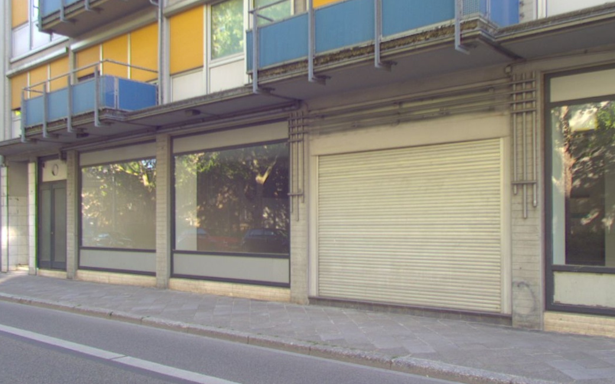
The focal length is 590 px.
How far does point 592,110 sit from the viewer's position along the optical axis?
8006mm

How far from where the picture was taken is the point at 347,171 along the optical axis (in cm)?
1006

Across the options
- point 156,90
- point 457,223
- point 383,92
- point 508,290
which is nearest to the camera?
point 508,290

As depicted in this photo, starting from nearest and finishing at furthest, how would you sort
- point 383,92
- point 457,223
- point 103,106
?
point 457,223 → point 383,92 → point 103,106

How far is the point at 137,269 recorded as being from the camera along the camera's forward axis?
45.0 ft

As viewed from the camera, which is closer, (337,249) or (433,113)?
(433,113)

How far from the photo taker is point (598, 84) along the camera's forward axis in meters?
7.67

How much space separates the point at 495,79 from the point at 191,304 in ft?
21.1

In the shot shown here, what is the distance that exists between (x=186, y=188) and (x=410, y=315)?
6322mm

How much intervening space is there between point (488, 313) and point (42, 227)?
1324 cm

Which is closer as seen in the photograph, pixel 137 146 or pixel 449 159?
pixel 449 159

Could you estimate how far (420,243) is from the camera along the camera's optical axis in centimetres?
913

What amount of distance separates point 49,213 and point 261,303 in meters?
8.77

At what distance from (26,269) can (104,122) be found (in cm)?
770

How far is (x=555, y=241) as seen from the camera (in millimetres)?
7964

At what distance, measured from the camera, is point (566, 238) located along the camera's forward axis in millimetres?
8366

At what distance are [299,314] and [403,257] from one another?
189 cm

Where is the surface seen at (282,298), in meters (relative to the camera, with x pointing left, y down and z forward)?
(0.46, 1.92, 10.80)

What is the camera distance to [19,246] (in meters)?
18.2

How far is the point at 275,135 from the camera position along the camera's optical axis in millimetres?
11079

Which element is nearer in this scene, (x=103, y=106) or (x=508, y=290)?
(x=508, y=290)

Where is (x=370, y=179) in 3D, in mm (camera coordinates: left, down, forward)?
(-1025, -194, 9769)

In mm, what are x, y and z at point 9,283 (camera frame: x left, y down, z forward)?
(8134, 2407, 15592)
